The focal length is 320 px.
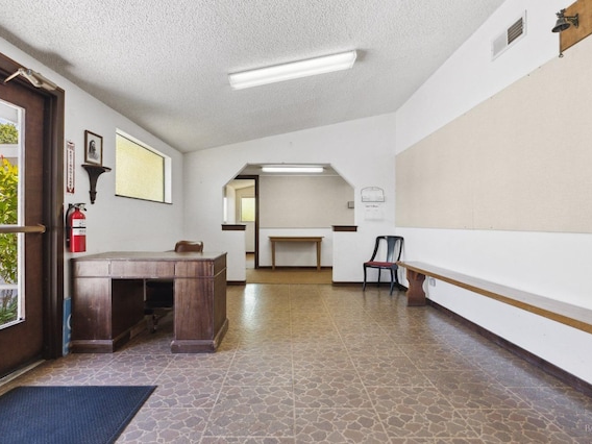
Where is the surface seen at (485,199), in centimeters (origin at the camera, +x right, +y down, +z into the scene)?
(194, -23, 330)

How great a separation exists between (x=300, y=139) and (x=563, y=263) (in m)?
4.54

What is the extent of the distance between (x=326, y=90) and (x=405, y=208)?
243 cm

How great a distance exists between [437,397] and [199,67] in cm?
336

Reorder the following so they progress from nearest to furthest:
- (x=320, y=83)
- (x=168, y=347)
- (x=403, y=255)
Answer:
(x=168, y=347) → (x=320, y=83) → (x=403, y=255)

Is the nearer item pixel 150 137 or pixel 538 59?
pixel 538 59

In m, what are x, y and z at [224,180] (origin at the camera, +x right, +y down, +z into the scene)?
(-1.39, -0.80, 6.10)

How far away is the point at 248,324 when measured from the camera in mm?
3686

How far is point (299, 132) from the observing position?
608 cm

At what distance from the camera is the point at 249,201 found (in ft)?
35.8

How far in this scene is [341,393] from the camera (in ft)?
7.21

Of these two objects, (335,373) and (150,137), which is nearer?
(335,373)

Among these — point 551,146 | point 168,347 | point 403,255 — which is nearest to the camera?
point 551,146

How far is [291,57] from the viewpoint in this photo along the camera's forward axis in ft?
10.6

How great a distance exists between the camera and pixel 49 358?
8.75ft

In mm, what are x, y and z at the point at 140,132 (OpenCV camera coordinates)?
(-2111, -1206, 4229)

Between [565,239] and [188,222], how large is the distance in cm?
552

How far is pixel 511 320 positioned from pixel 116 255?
12.3 ft

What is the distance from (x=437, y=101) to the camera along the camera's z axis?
4334mm

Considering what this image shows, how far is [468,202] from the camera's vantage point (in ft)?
11.8

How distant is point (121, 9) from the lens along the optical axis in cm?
207

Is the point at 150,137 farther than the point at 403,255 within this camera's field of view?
No

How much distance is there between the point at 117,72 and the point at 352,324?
11.5ft
